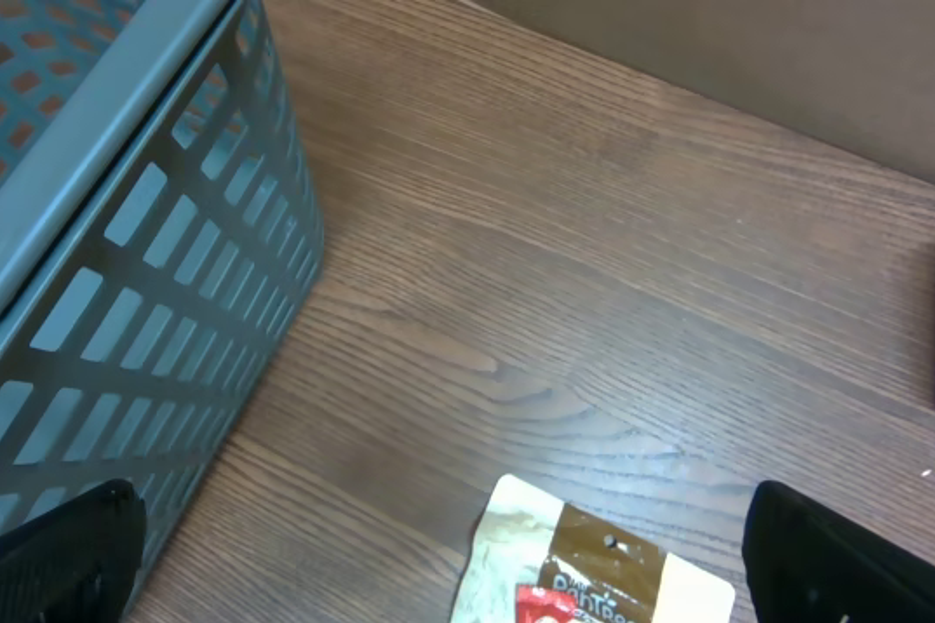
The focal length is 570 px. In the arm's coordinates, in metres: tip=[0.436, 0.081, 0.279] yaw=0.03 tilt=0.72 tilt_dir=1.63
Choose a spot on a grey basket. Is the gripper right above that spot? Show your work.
Grey basket: at (89, 228)
Where the gripper would land: (443, 480)
Error right in the image ≈ -0.099 m
Error up in the image ≈ 0.072 m
Image right, in the arm's axes = (cos(yaw), sin(yaw)) = (cos(0.03), sin(0.03)) = (1.000, 0.030)
Image up, in the arm's axes = (-sin(yaw), cos(yaw)) = (-0.030, 1.000)
Move = error right × image right + error up × image up = -0.099 × (1.000, 0.030) + 0.072 × (-0.030, 1.000) = (-0.101, 0.069) m
New position = tip + move = (0.436, 0.081) + (-0.101, 0.069) = (0.335, 0.150) m
Distance to move = √((-0.101)² + 0.069²) = 0.122 m
Lined up (within 0.02 m)? 0.122 ≥ 0.02, so no
